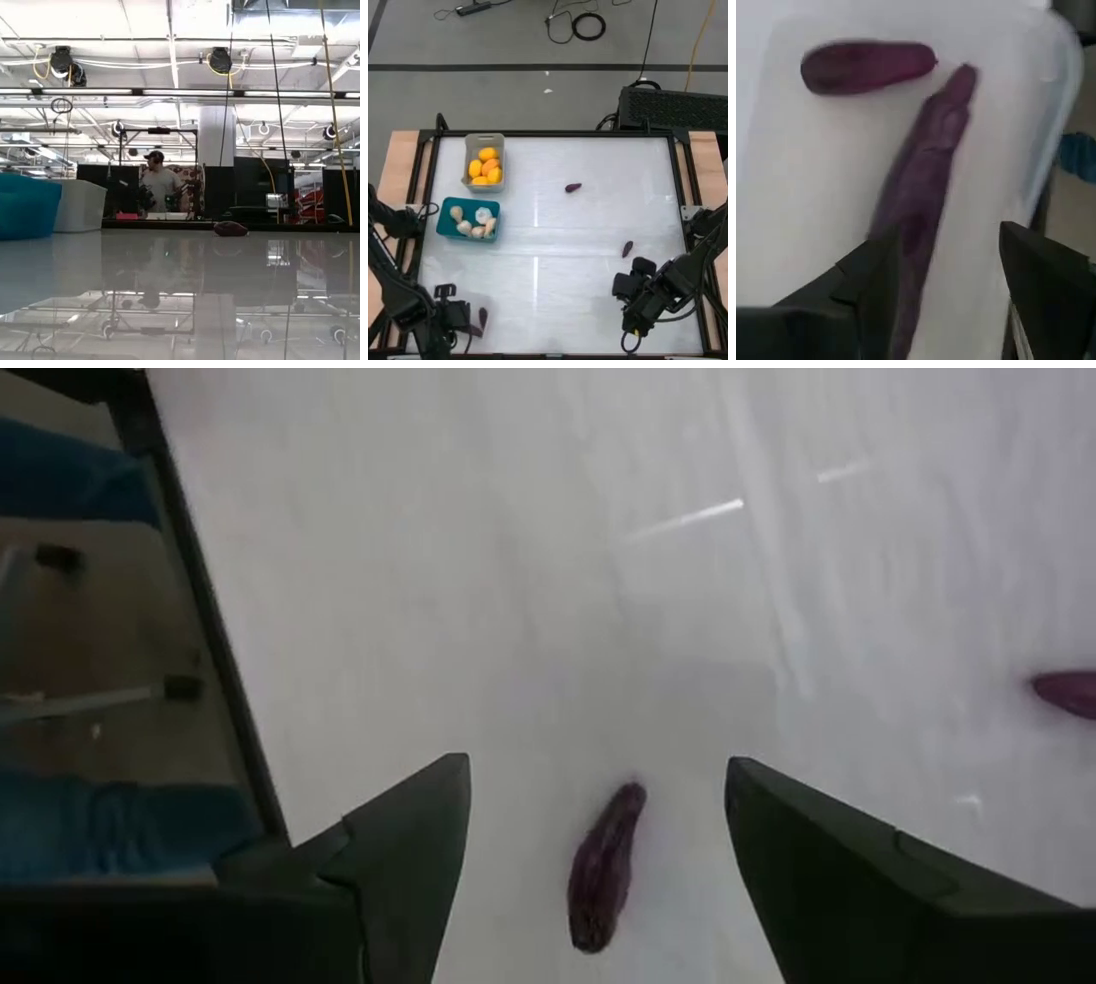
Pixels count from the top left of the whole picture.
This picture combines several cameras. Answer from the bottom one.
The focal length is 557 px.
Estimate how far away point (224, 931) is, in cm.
3.7
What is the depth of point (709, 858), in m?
0.200
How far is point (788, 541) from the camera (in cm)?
18.8
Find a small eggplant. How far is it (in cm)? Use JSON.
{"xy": [604, 865], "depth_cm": 19.0}
